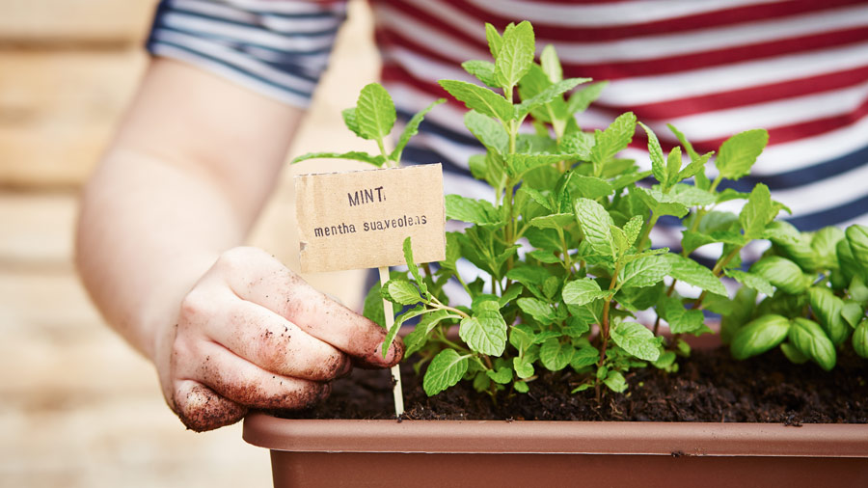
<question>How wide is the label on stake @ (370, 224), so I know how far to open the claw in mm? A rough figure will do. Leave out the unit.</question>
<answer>89</answer>
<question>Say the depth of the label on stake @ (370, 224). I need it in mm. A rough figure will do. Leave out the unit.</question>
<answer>543</answer>
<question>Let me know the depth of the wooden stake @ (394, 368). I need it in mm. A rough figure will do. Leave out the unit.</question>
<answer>563</answer>
